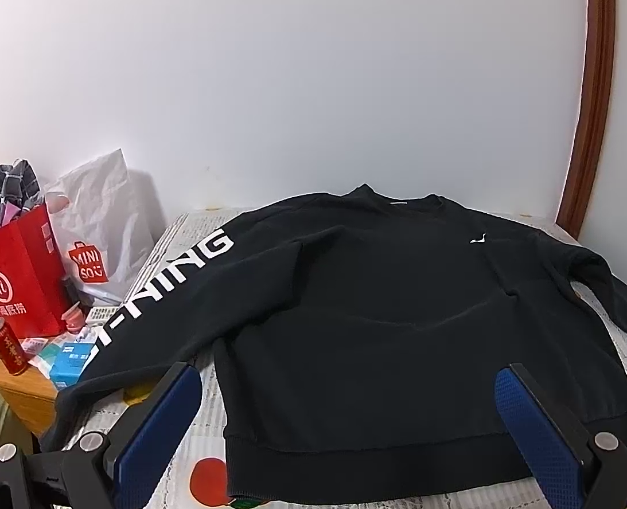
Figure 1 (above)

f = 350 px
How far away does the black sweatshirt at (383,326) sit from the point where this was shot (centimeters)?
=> 41.8 cm
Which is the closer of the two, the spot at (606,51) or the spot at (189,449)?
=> the spot at (189,449)
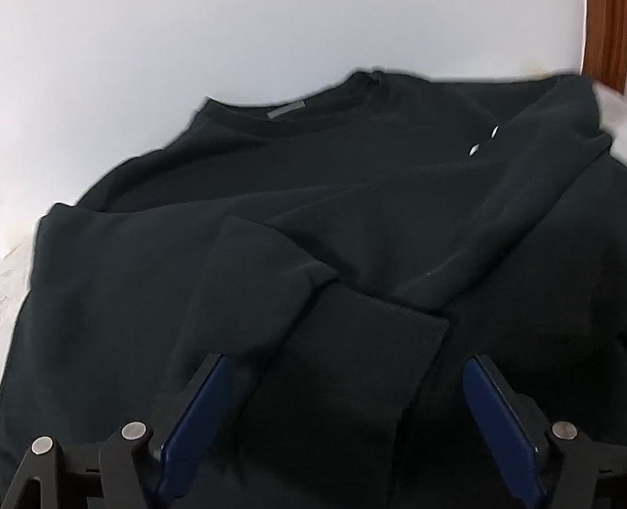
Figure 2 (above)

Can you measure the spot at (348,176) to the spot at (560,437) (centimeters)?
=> 19.5 cm
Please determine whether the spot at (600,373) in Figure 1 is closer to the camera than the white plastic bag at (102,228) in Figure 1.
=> yes
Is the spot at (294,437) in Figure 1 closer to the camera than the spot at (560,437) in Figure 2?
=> no
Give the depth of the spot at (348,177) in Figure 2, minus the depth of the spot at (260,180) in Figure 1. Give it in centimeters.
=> -49.6 cm
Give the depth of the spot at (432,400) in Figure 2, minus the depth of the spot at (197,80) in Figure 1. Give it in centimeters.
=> -50.3 cm
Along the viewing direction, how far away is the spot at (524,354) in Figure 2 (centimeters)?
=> 11.2 cm
